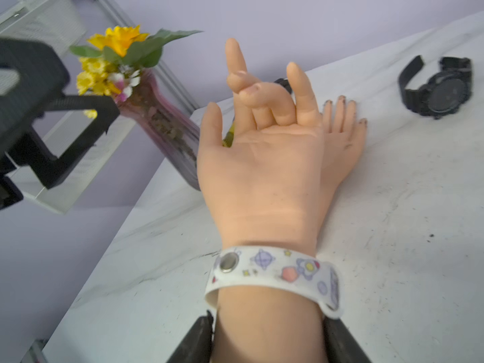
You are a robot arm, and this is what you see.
**Question:** teleop check: sideways distance from claw to the black watch, in cm? Number only. Use signs: + is right.
**Answer:** 21.0

**Question:** How much further along its pointing direction must the tool tip go to reach the level of the black watch, in cm? Number only.
**Answer:** 23.7

